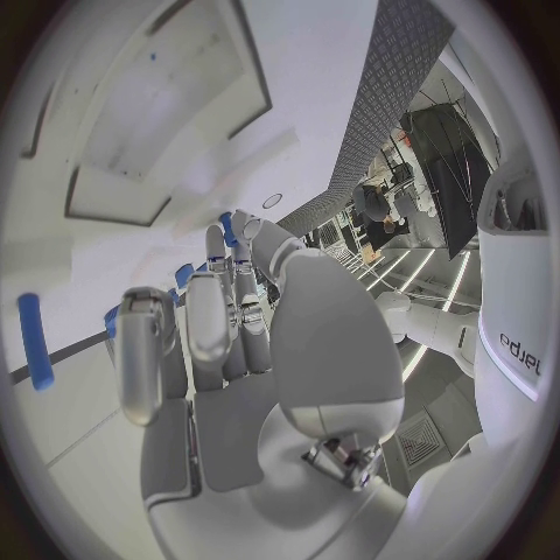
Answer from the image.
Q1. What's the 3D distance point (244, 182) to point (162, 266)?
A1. 4.3 in

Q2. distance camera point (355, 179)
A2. 10.3 in

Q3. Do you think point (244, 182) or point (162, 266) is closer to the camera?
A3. point (244, 182)

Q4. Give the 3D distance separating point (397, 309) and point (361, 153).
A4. 14.3 in

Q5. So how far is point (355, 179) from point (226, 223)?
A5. 10.7 in

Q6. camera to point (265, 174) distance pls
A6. 4.3 in

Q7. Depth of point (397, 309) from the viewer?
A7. 14.2 in

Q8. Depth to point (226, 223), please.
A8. 4.8 in

